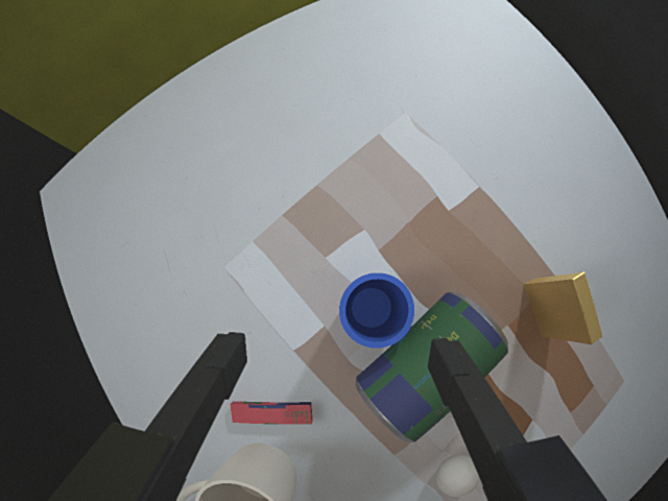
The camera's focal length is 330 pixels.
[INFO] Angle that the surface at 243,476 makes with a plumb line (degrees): 0
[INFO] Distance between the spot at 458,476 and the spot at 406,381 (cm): 12
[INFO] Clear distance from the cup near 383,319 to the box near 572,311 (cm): 13
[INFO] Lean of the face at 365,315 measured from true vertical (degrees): 90
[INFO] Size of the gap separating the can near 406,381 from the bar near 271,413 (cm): 5
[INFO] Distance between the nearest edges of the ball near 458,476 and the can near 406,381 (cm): 5
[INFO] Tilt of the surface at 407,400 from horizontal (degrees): 10
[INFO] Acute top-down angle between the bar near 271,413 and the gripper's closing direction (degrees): 5
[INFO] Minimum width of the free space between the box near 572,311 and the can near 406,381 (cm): 6
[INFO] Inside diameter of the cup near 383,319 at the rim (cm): 5
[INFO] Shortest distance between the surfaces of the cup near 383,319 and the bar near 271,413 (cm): 8
